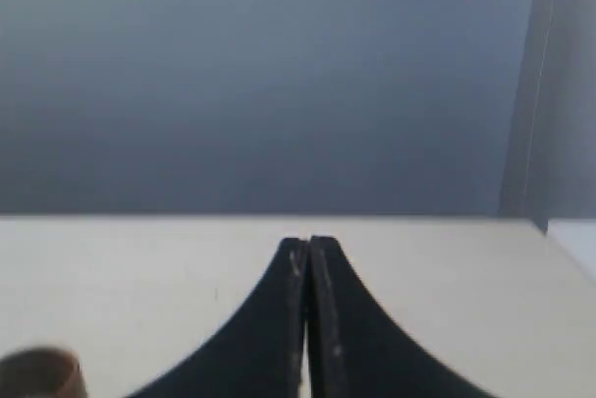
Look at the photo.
end effector tip to the brown wooden cup distance = 12.7 inches.
